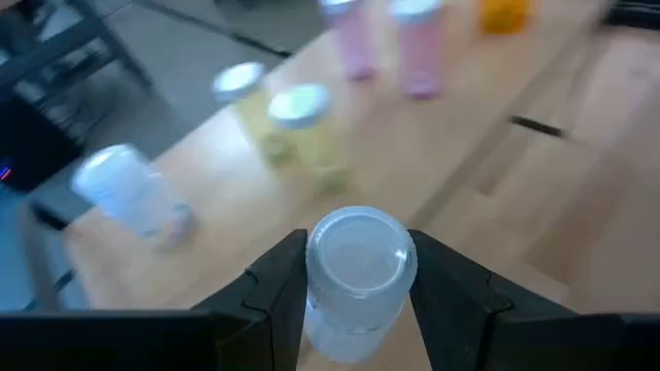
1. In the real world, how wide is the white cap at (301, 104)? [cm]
2.9 centimetres
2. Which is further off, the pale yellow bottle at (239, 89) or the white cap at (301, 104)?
The pale yellow bottle
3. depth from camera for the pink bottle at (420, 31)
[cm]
20.3 centimetres
